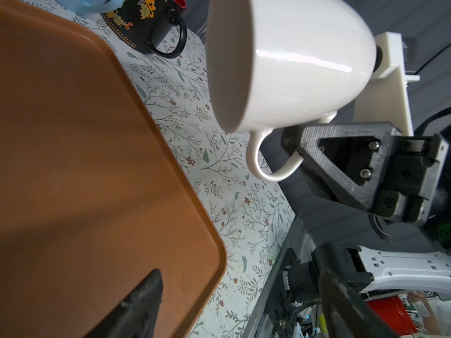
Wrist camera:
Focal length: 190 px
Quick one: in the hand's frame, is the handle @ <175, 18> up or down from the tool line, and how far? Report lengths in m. 0.160 metres up
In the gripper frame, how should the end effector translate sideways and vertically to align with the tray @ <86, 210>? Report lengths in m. 0.144 metres left, then 0.025 metres down
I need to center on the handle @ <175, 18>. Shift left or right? left
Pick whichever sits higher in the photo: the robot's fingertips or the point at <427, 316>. the robot's fingertips
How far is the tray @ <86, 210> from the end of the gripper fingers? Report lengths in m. 0.169 metres
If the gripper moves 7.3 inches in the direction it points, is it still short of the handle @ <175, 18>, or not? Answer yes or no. yes
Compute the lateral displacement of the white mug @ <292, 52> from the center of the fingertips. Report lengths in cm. 2.6 centimetres right
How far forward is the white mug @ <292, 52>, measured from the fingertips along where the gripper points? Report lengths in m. 0.045 metres
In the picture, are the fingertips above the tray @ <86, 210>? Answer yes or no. no
